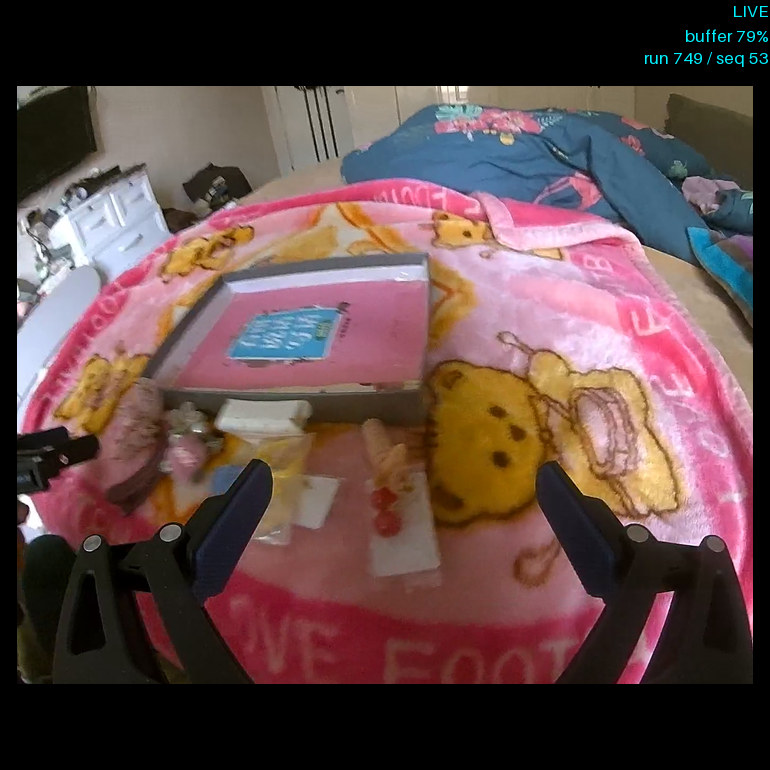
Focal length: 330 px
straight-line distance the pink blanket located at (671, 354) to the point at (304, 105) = 358.9 cm.
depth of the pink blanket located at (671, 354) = 24.3 cm.
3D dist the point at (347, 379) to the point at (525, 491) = 17.9 cm.
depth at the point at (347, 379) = 29.5 cm.
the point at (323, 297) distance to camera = 39.8 cm.
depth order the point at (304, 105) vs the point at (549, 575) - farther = The point at (304, 105).
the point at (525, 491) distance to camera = 19.5 cm.
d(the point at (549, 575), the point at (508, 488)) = 6.7 cm.
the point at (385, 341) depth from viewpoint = 32.3 cm.
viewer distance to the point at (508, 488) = 19.9 cm.
